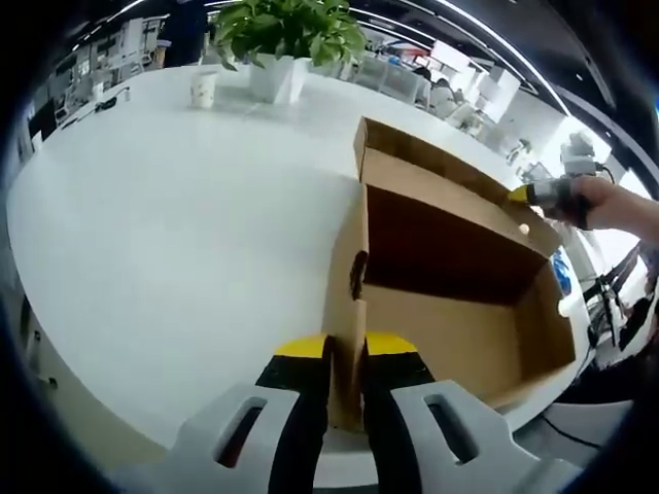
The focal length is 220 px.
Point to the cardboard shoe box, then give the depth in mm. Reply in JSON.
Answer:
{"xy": [453, 309], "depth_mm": 203}

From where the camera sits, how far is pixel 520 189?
26.0cm

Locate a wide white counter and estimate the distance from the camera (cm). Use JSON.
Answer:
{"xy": [175, 226], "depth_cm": 18.1}

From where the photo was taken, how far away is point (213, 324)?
14.3cm

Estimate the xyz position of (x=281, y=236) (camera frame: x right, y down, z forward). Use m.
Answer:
(-0.057, -0.003, 0.214)

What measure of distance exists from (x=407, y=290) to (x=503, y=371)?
168mm

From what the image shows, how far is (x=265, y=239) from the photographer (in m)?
0.207

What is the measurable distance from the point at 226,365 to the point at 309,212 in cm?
17.9

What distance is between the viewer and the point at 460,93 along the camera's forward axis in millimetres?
1993

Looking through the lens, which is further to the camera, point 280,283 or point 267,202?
point 267,202

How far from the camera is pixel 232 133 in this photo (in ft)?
1.022

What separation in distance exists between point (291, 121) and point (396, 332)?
1.342ft

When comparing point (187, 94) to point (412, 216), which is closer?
point (412, 216)

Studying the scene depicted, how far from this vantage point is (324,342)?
99 millimetres

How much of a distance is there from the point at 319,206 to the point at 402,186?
99 millimetres

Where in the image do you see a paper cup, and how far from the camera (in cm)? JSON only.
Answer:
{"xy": [204, 90], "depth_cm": 31.6}

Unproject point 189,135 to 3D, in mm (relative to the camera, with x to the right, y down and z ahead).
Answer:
(-259, -181, 283)

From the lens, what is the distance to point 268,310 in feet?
0.542

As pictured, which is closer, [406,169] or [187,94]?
[406,169]

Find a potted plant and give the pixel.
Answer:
(288, 36)

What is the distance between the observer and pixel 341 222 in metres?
0.248
